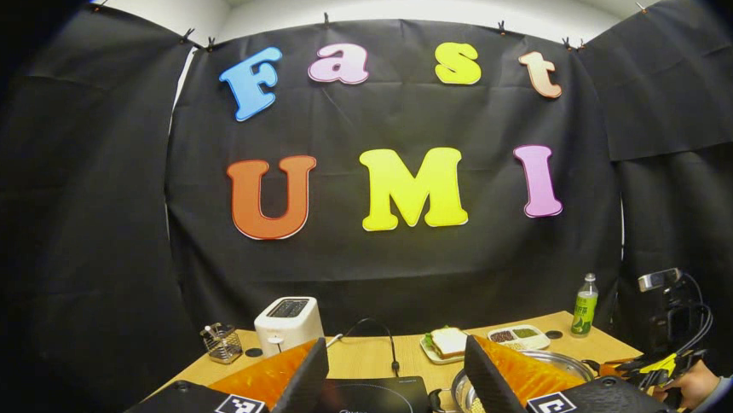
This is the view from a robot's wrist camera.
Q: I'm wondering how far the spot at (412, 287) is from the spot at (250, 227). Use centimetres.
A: Approx. 57.4 cm
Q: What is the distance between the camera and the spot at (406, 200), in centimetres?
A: Approx. 86.8 cm
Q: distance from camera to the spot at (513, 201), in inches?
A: Approx. 32.6 in
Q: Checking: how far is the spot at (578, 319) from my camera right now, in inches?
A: Approx. 19.3 in
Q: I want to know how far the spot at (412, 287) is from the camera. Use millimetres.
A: Approx. 827 mm
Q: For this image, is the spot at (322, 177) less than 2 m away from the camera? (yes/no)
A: Yes
